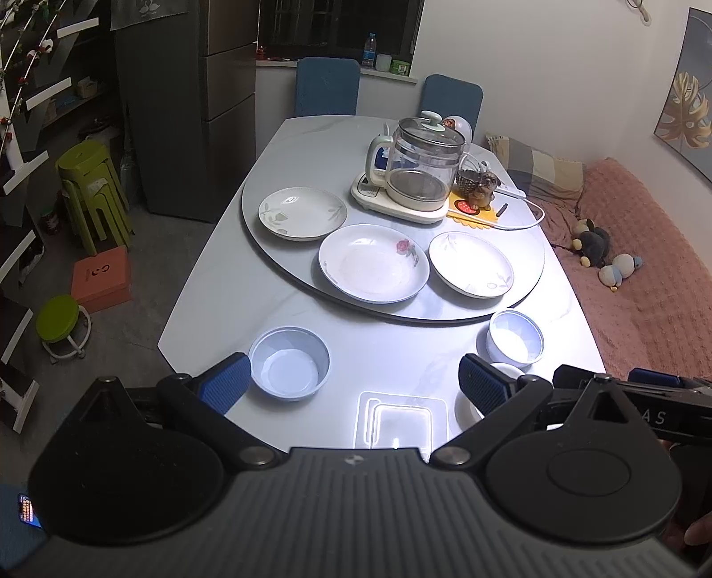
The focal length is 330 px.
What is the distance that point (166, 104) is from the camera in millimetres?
1349

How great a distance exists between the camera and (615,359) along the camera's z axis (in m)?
1.03

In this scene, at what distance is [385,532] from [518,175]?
7.036 ft

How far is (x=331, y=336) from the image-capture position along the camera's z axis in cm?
54.9

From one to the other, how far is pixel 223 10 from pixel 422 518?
1.80m

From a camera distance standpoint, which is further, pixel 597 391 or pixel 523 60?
pixel 523 60

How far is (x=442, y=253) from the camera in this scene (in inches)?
27.03

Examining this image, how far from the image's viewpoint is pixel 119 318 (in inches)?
53.42

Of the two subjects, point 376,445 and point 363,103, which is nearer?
point 376,445

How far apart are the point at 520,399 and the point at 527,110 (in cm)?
227.1

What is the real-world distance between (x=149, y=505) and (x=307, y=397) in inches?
17.72

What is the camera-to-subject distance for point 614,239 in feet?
5.00

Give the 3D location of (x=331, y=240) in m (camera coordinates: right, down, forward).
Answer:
(-0.047, -0.074, 0.633)

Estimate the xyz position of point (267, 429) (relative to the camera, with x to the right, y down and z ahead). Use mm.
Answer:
(-124, 210, 425)

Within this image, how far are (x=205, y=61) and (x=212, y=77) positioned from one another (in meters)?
0.11

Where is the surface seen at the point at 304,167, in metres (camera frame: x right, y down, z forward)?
(-0.148, -0.324, 0.921)

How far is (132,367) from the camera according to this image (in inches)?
47.60

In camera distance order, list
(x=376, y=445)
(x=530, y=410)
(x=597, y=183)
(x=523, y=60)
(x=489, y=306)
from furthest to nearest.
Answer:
(x=597, y=183) > (x=523, y=60) > (x=489, y=306) > (x=376, y=445) > (x=530, y=410)

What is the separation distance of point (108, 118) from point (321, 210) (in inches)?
92.71

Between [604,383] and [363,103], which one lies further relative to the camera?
[363,103]

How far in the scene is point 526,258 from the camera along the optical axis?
0.75 m

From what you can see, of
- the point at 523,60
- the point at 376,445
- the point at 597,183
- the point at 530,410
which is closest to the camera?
the point at 530,410

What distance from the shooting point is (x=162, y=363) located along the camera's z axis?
4.136 ft
